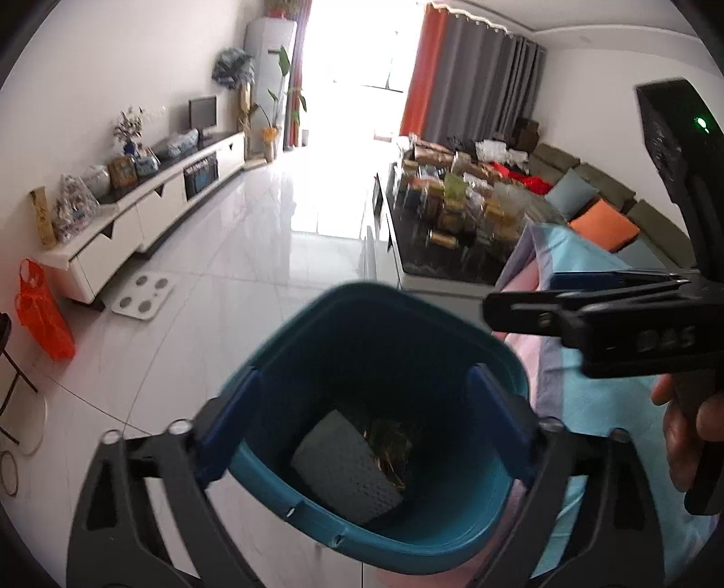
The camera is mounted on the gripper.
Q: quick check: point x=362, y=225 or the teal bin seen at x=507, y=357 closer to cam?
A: teal bin seen at x=507, y=357
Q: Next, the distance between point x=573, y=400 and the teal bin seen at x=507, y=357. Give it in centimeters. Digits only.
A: 8.1
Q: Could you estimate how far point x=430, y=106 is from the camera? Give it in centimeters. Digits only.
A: 284.3
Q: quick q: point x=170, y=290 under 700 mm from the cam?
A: no
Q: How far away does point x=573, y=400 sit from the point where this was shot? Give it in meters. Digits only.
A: 0.132
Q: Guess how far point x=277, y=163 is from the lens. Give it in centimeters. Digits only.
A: 271.3
